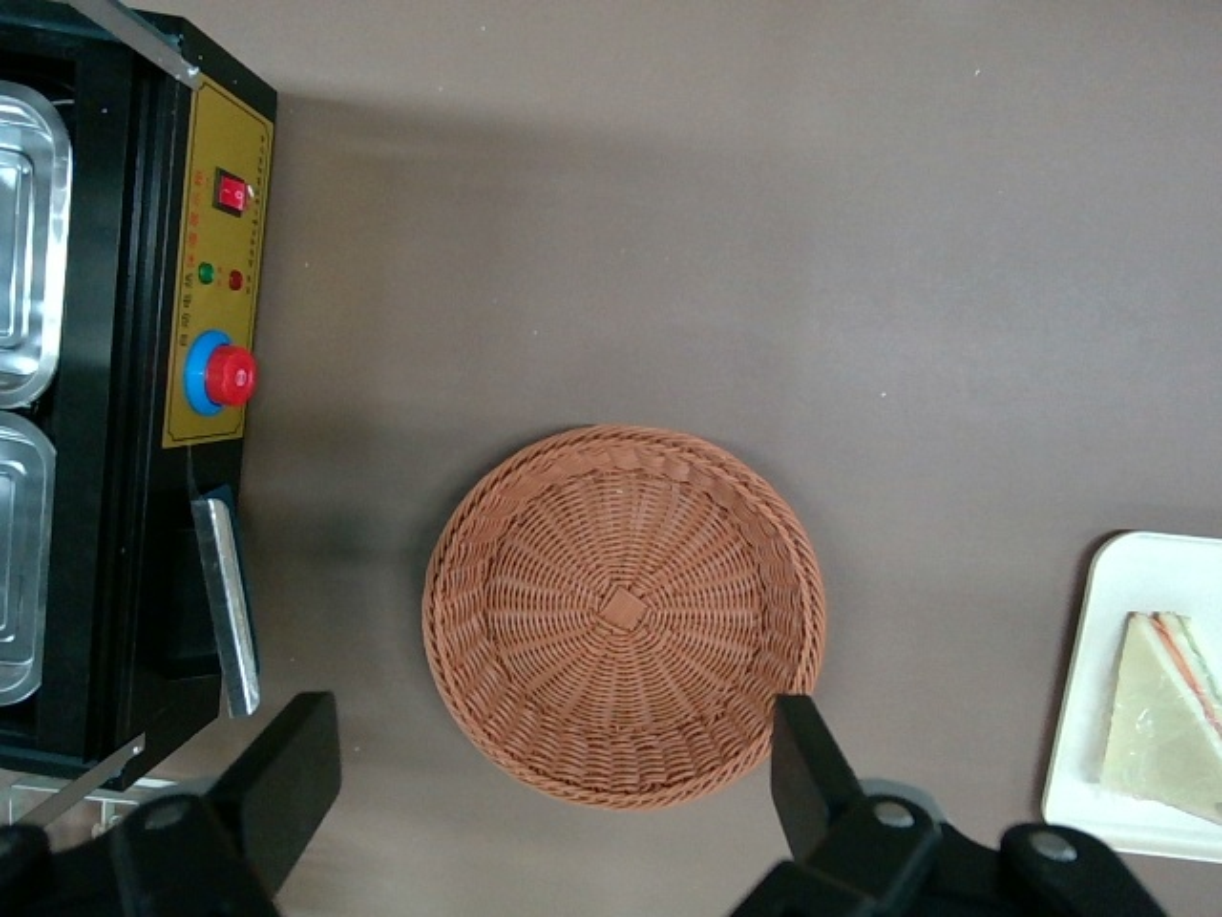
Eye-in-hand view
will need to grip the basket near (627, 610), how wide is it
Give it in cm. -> It measures about 28.9 centimetres.
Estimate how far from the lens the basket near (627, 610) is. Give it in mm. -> Estimated at 575 millimetres.
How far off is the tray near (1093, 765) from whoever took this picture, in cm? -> Roughly 59.2 centimetres from the viewpoint.
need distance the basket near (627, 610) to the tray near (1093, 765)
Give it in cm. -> approx 39.7 centimetres
